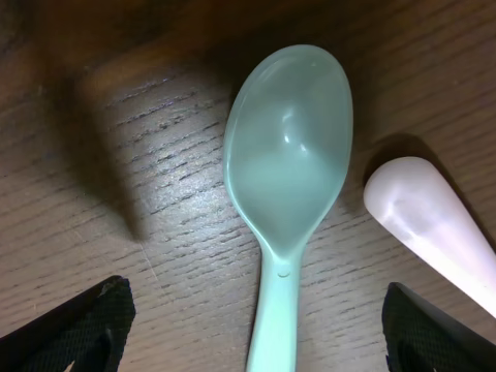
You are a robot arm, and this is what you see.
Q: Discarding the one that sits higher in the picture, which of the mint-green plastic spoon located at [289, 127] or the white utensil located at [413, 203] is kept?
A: the white utensil
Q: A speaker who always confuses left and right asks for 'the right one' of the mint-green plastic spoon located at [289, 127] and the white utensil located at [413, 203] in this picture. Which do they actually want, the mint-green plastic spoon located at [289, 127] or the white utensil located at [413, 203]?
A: the mint-green plastic spoon
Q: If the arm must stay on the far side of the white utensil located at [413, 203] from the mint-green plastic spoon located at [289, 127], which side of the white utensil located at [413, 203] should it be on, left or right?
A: right
